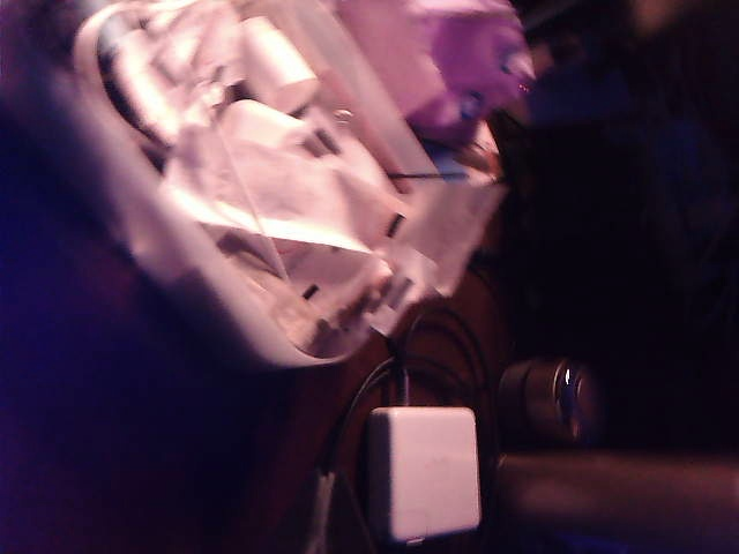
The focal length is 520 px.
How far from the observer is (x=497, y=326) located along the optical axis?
455mm

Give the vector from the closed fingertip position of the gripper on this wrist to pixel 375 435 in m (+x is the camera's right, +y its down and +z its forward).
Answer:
(0.009, 0.069, 0.252)

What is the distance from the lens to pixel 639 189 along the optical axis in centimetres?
65.7

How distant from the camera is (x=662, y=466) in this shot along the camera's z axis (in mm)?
324

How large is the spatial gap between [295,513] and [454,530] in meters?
0.306

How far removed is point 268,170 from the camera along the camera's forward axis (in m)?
0.266

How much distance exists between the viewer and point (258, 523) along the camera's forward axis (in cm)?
30.3

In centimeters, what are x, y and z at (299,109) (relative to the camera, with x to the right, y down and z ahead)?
(-4.4, -9.5, 30.2)

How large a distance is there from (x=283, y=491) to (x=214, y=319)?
0.119 meters

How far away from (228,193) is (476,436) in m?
0.267

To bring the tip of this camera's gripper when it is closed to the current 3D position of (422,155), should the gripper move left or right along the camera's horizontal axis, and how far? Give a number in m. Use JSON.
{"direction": "right", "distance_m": 0.037}

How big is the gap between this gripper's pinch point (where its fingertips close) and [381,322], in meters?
0.166

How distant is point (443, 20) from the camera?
357 millimetres

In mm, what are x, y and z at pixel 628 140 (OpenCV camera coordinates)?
(306, -164, 639)

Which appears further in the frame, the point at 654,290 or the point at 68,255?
the point at 654,290

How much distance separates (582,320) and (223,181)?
40.5 cm

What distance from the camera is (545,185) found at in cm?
53.9

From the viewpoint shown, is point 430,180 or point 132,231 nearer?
point 132,231

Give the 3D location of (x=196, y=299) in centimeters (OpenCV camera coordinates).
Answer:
(-9.2, 1.2, 27.0)

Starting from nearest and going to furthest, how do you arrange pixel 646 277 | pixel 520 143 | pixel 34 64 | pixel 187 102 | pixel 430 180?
pixel 34 64
pixel 187 102
pixel 430 180
pixel 520 143
pixel 646 277

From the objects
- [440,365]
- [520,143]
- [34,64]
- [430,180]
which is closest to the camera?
[34,64]

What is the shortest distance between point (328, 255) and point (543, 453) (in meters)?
0.232

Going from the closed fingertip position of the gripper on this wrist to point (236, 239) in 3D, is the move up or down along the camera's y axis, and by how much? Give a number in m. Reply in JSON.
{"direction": "up", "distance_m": 0.055}

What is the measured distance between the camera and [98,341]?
0.273 metres

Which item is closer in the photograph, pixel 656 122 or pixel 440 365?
pixel 440 365

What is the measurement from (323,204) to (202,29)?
0.109 m

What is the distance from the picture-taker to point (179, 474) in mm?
283
